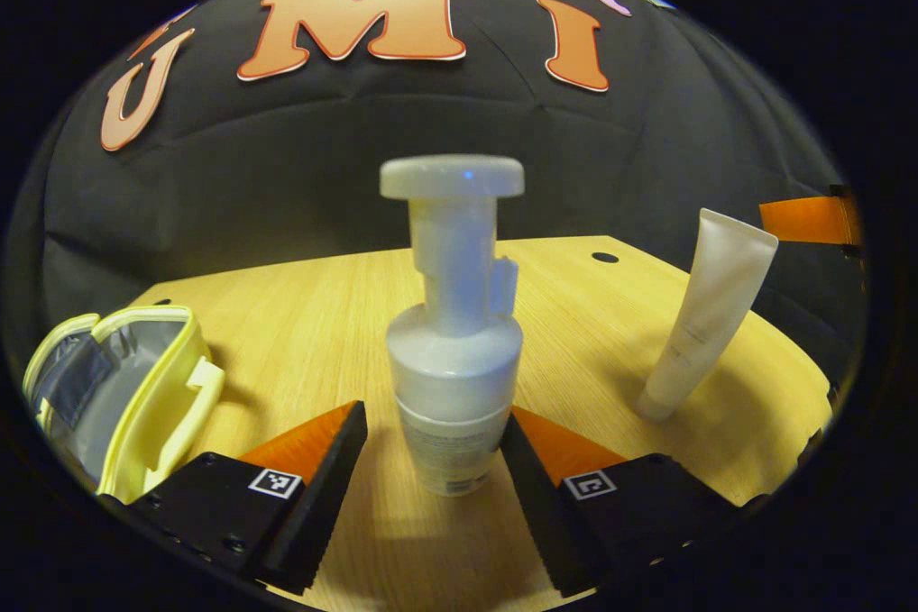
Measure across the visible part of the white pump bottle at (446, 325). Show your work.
True size ≈ 4.3 cm
Edges: (390, 325), (519, 325)
Size in pixels = 519 - 390 = 129 px
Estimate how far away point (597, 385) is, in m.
0.206
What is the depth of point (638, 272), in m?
0.415
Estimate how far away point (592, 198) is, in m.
0.541
